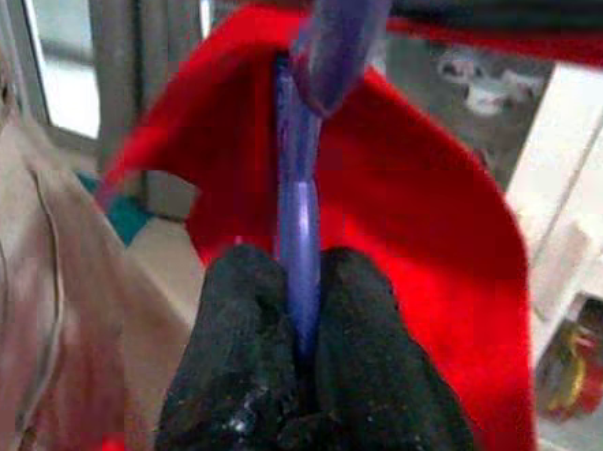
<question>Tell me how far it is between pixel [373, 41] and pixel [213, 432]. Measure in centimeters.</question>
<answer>4.7</answer>
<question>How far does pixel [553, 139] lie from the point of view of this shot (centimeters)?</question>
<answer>60.5</answer>
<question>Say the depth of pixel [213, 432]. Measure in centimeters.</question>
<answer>5.6</answer>
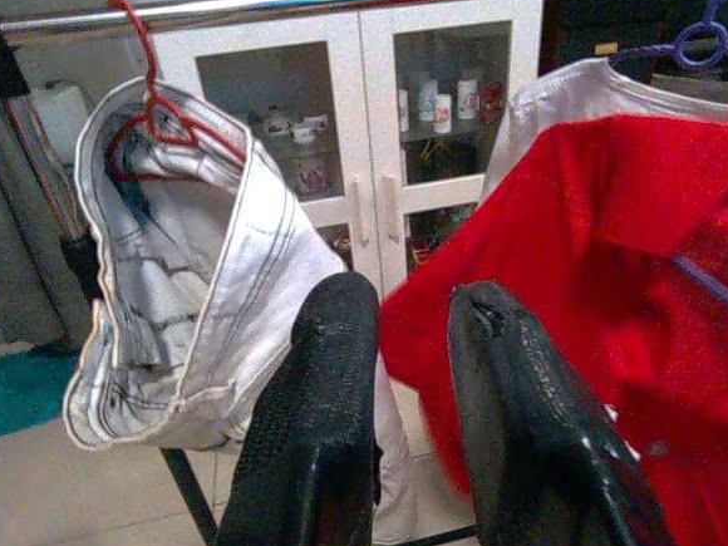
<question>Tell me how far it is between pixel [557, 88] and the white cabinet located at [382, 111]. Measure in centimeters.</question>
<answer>48.9</answer>
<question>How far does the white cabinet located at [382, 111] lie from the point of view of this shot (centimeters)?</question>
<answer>95.7</answer>
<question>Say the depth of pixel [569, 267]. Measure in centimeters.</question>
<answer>36.0</answer>
